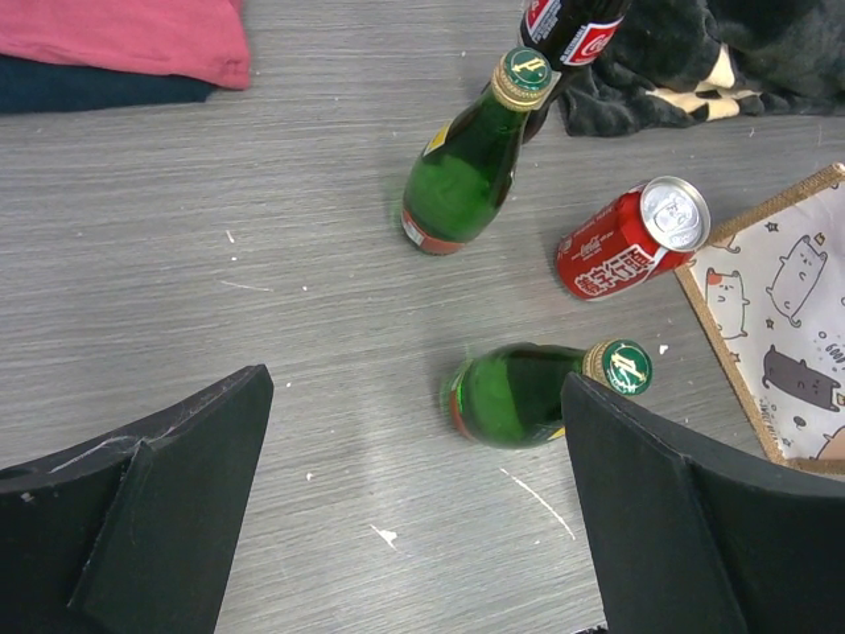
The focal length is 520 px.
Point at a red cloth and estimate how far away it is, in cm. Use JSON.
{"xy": [192, 38], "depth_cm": 37.6}
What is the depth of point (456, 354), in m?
0.405
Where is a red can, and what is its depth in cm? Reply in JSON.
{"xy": [655, 225], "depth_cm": 33.7}
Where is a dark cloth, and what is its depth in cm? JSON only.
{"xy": [684, 62], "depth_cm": 46.8}
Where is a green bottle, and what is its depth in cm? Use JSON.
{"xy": [462, 175], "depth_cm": 31.6}
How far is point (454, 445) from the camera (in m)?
0.389
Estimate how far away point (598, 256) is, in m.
0.379
